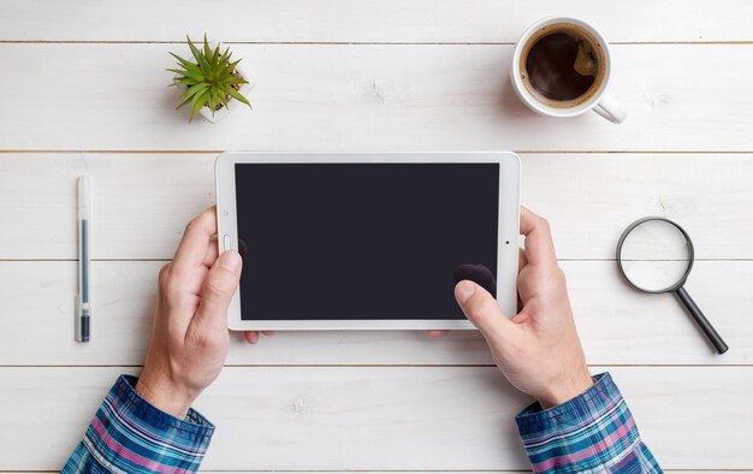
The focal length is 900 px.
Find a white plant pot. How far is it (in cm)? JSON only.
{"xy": [230, 101], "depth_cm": 78.1}
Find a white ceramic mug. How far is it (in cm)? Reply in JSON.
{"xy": [585, 106], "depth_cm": 73.7}
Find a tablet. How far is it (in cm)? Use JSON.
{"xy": [367, 236], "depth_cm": 75.3}
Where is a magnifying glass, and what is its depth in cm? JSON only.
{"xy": [663, 266], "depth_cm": 78.4}
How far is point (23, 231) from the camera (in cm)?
79.9
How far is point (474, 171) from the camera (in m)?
0.741
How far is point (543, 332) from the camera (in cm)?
74.1
